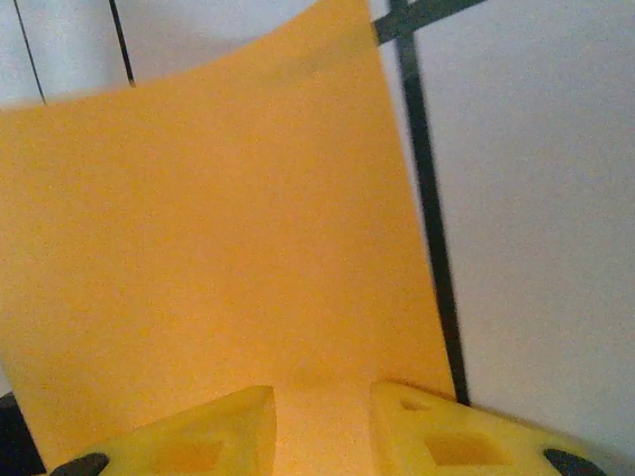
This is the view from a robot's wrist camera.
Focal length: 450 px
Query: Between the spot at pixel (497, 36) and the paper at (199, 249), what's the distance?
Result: That's roughly 9.1 centimeters.
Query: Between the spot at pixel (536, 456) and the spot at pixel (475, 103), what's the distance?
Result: That's roughly 5.0 centimeters.
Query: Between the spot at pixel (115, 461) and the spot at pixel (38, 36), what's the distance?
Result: That's roughly 20.0 centimeters.
